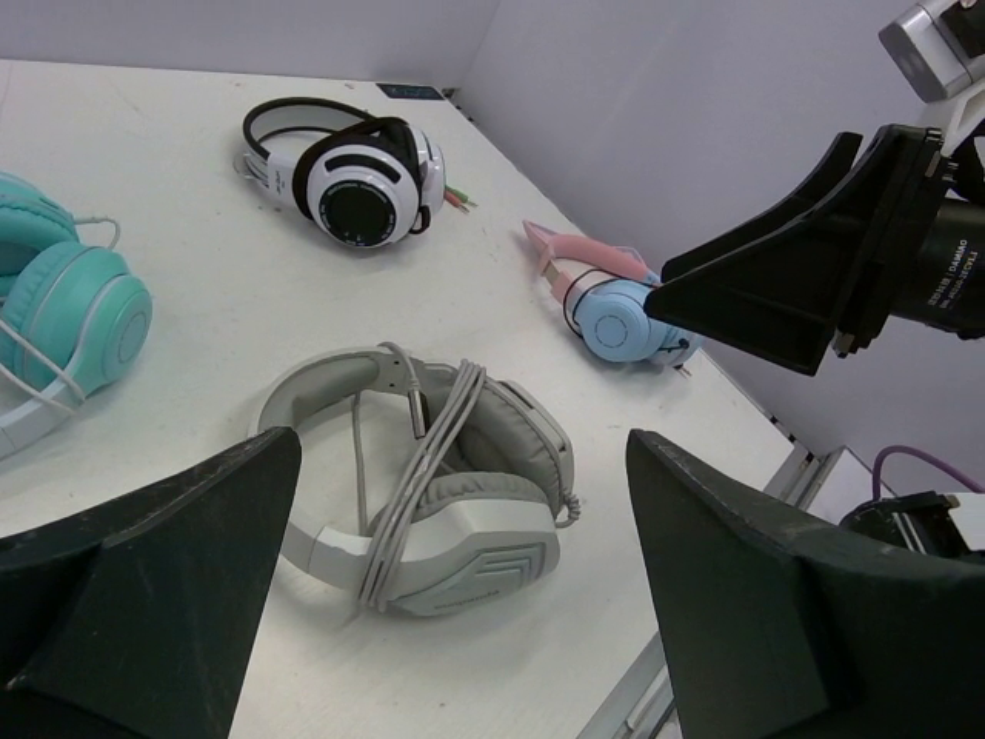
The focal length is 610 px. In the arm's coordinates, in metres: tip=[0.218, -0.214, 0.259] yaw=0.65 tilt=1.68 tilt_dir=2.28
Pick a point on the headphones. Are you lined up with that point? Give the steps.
Headphones: at (367, 183)
Going straight down, the gripper lands at: (256, 721)
Error right in the picture ≈ -0.032 m, after correcting for the viewing angle (in raw pixels, the point is right of the landing spot)
Error up in the picture ≈ 0.374 m
Picture right, in the arm's axes = (cos(yaw), sin(yaw)) = (cos(0.65), sin(0.65)) = (0.796, 0.605)
Picture up, in the arm's axes = (-sin(yaw), cos(yaw)) = (-0.605, 0.796)
Move = error right × picture right + error up × picture up = -0.032 × (0.796, 0.605) + 0.374 × (-0.605, 0.796) = (-0.252, 0.278) m
Target = tip + move = (0.218, -0.214) + (-0.252, 0.278) = (-0.034, 0.064) m
Length of the move = √((-0.252)² + 0.278²) = 0.375 m
Lined up (within 0.02 m)? 0.375 ≥ 0.02, so no
